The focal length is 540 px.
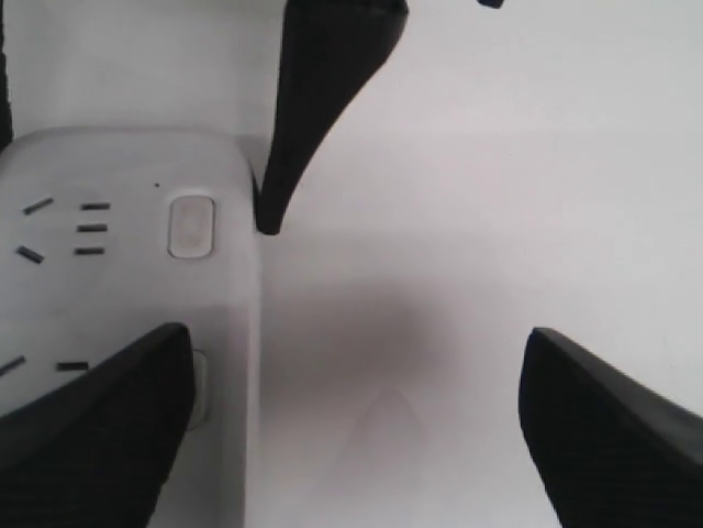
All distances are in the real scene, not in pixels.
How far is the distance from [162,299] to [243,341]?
0.023 metres

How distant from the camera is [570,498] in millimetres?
98

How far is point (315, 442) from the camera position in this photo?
0.154m

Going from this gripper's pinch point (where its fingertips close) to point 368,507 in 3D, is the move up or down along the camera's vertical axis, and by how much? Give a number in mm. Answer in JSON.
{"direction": "down", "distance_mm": 40}

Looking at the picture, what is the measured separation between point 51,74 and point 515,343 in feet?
0.584

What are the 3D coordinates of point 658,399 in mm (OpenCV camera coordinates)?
(49, 25, 87)

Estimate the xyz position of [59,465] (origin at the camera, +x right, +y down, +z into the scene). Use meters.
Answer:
(-0.037, 0.029, 0.070)

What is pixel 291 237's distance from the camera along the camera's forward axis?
0.175m

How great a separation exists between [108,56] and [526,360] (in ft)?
0.554

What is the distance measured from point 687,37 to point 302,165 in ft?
0.576

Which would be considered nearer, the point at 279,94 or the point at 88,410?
the point at 88,410

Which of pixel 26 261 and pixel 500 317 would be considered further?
pixel 500 317

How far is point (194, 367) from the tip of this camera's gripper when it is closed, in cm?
4.2

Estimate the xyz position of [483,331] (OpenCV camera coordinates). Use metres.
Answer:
(0.041, 0.028, 0.169)

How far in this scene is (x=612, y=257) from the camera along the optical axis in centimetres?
18.1

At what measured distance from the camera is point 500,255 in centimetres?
17.8

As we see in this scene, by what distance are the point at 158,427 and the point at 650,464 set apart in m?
0.082

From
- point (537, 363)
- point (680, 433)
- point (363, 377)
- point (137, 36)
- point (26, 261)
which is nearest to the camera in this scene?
point (680, 433)

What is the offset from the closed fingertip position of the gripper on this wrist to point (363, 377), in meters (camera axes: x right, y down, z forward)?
(0.002, 0.007, 0.041)

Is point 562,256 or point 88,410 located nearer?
point 88,410

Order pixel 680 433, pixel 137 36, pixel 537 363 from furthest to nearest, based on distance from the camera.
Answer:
pixel 137 36 → pixel 537 363 → pixel 680 433

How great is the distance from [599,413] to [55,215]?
0.444 feet

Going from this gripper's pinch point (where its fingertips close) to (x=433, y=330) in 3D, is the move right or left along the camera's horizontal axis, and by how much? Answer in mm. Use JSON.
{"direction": "right", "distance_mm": 24}

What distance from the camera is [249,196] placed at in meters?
0.154

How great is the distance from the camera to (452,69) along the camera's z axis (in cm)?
20.2

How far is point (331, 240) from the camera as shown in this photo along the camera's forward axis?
175mm

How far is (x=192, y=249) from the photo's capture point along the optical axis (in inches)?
5.68
